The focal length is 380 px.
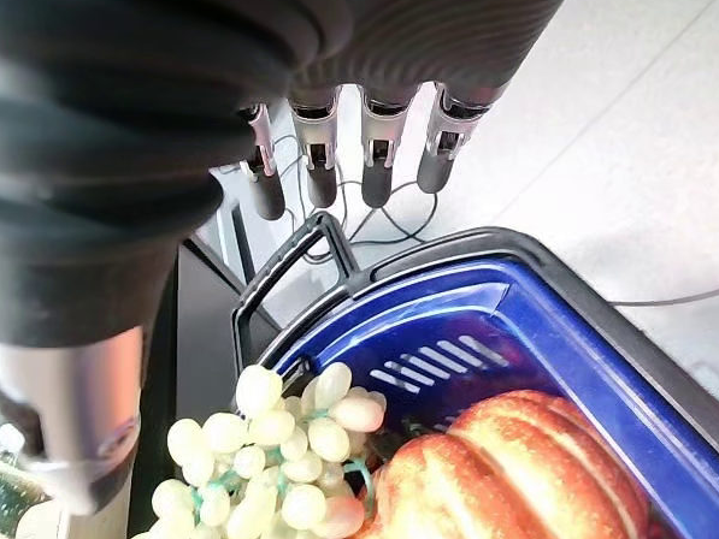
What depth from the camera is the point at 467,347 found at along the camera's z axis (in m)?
0.27

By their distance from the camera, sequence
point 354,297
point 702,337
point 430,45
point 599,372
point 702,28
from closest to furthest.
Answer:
1. point 430,45
2. point 599,372
3. point 354,297
4. point 702,337
5. point 702,28

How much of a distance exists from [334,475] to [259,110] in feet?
0.70

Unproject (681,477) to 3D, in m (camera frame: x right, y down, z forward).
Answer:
(0.131, 0.085, 0.154)

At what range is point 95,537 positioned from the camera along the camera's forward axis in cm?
20.0

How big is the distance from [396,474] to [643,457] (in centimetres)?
13.2

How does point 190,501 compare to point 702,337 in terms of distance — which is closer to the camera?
point 190,501

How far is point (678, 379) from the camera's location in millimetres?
167

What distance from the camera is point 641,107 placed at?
628 millimetres

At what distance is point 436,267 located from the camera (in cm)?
23.3

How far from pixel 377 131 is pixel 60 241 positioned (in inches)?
5.09

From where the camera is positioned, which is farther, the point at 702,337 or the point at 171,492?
the point at 702,337

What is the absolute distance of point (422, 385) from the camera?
31.1cm

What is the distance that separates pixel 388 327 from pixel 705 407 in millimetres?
162

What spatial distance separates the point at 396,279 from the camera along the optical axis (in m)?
0.25

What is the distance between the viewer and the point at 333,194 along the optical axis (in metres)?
0.18

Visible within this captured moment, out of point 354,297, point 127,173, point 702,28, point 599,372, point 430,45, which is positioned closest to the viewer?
point 127,173

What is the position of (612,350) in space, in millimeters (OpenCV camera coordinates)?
(118, 38, 181)

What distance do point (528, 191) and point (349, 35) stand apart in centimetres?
69.2

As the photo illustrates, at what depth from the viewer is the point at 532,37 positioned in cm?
8.3

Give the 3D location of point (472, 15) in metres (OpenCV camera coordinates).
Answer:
(0.021, -0.046, 0.073)

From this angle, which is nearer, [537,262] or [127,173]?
[127,173]

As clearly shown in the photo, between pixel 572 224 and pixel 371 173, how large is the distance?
21.96 inches
